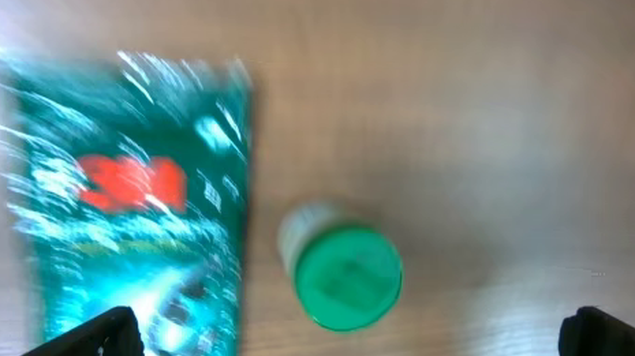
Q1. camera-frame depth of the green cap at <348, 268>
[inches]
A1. Approximately 10.7 in.

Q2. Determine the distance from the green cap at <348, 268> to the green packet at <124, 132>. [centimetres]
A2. Approximately 17.8 cm.

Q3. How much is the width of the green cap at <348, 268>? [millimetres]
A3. Approximately 67 mm.

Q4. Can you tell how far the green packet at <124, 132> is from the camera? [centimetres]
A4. Approximately 30.1 cm.

